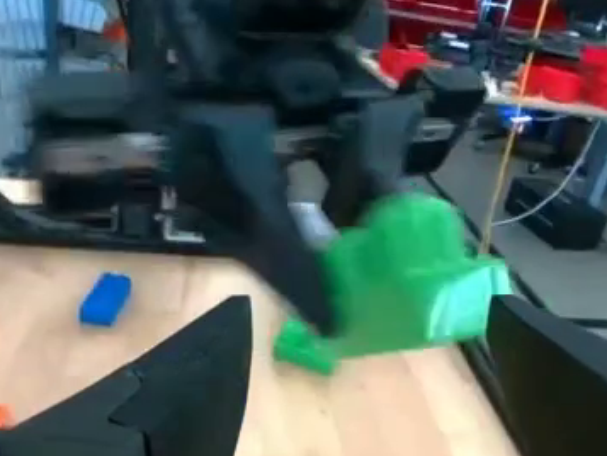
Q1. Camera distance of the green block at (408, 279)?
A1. 14.4 cm

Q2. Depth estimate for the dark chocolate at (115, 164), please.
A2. no dark chocolate in view

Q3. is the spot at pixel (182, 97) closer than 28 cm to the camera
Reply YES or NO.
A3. YES

